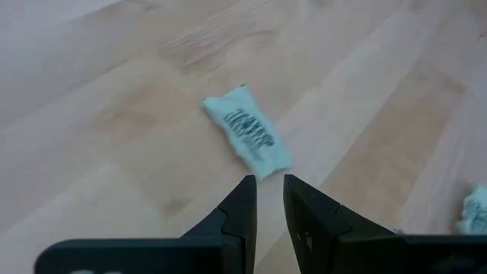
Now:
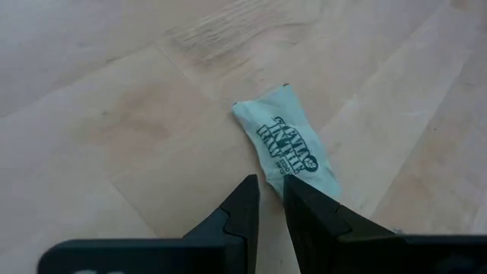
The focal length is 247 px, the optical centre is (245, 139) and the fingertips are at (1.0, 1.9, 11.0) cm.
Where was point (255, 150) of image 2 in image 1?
[224, 132]
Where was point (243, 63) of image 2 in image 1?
[217, 66]
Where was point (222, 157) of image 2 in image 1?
[196, 139]
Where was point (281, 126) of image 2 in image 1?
[242, 114]
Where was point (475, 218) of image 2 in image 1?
[412, 190]
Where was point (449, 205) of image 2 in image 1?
[390, 180]
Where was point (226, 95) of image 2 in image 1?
[200, 92]
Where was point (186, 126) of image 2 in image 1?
[168, 118]
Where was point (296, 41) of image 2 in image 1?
[262, 47]
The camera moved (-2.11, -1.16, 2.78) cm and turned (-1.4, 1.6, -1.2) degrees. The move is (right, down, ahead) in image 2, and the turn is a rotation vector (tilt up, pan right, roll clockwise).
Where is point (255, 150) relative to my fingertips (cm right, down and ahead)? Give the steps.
In image 1: (224, 132)
Lens distortion: small
Corrected for the turn = (224, 132) rotated by (1.4, -1.6, 1.2) degrees = (217, 125)
Disparity in x = 217 - 255 = -38 px
Pixels from centre = 217 - 245 = -28 px
Depth = (focal length * move right - pixels from centre * move ahead) / disparity = (247 * (-2.11) - (-28) * 2.78) / (-38) = (-521.17 - (-77.84)) / (-38) = -443.33 / (-38) = 11.7 cm
Right of the camera = (x - centre x) * depth / focal length = (255 - 245) * 11.7 / 247 = 0.5 cm
Down from the camera = (y - centre y) * depth / focal length = (150 - 139) * 11.7 / 247 = 0.5 cm
From the fingertips = (right, down, depth) - fingertips = (0.5, 0.5, 11.7) - (1.0, 1.9, 11.0) = (-0.5, -1.4, 0.7) cm
Is that point where the fingertips would close? maybe
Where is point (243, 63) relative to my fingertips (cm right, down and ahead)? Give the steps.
In image 1: (217, 66)
Lens distortion: small
Corrected for the turn = (217, 66) rotated by (1.4, -1.6, 1.2) degrees = (211, 58)
Disparity in x = 211 - 243 = -32 px
Pixels from centre = 211 - 245 = -34 px
Depth = (focal length * move right - pixels from centre * move ahead) / disparity = (247 * (-2.11) - (-34) * 2.78) / (-32) = (-521.17 - (-94.52)) / (-32) = -426.65 / (-32) = 13.3 cm
Right of the camera = (x - centre x) * depth / focal length = (243 - 245) * 13.3 / 247 = -0.1 cm
Down from the camera = (y - centre y) * depth / focal length = (63 - 139) * 13.3 / 247 = -4.1 cm
From the fingertips = (right, down, depth) - fingertips = (-0.1, -4.1, 13.3) - (1.0, 1.9, 11.0) = (-1.1, -6.0, 2.3) cm
Is that point where the fingertips would close? no
